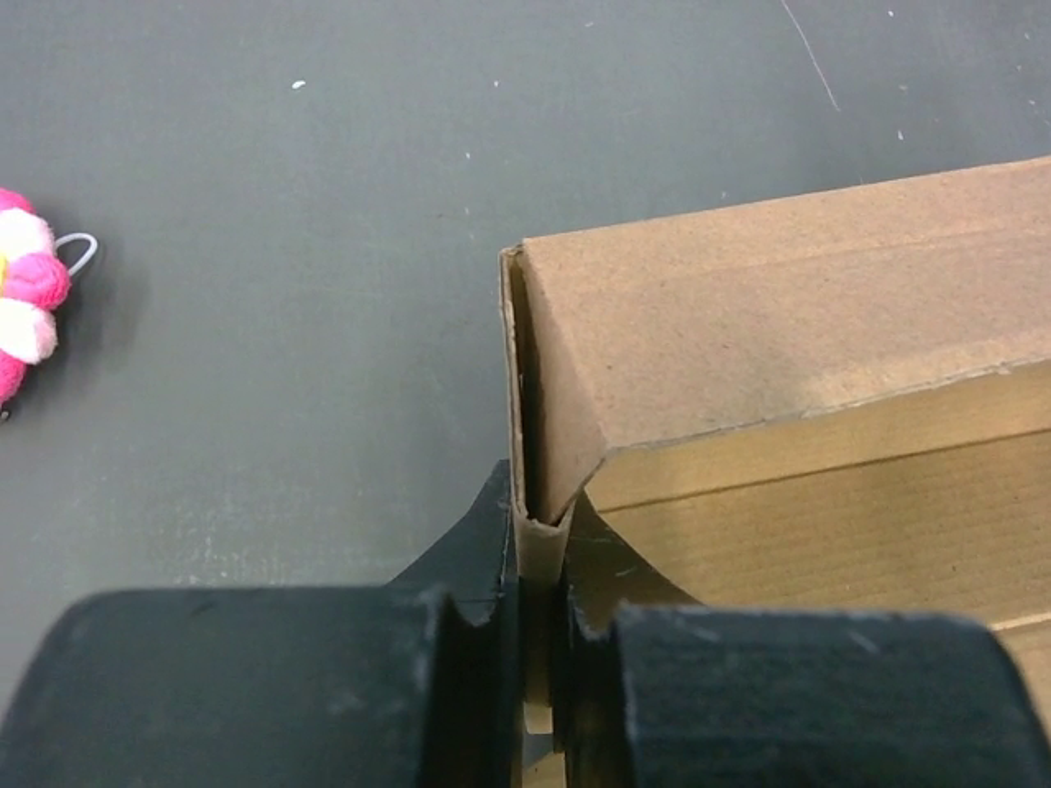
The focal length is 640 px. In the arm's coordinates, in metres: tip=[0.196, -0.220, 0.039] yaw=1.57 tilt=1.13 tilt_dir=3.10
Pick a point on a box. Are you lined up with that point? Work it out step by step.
Box: pixel (793, 393)
Going straight down, the gripper lands at: (537, 477)
Error right in the image ≈ 0.025 m
Error up in the image ≈ -0.001 m
Image right, in the arm's axes = (cos(yaw), sin(yaw)) = (cos(1.57), sin(1.57)) = (0.001, 1.000)
Image up, in the arm's axes = (-sin(yaw), cos(yaw)) = (-1.000, 0.001)
Move = error right · image right + error up · image up = 0.025 · (0.001, 1.000) + (-0.001) · (-1.000, 0.001) = (0.001, 0.025) m
Target = tip + move = (0.196, -0.220) + (0.001, 0.025) = (0.197, -0.195) m
Distance to move = √(0.001² + 0.025²) = 0.025 m
Lined up (within 0.02 m)? 0.025 ≥ 0.02, so no
